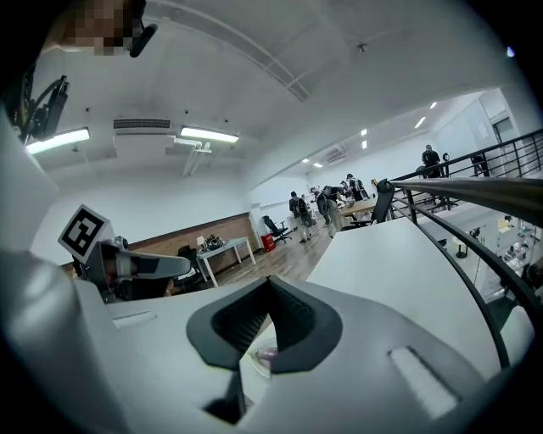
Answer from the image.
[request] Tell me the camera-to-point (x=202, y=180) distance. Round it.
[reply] 3.3 m
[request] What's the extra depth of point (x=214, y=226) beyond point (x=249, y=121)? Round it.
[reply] 0.7 m
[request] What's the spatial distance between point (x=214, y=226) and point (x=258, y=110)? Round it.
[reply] 3.2 m
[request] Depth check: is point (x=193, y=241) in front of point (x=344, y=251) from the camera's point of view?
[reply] No
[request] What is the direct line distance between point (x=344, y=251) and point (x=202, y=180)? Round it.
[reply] 3.8 m
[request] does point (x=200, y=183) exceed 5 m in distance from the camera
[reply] No
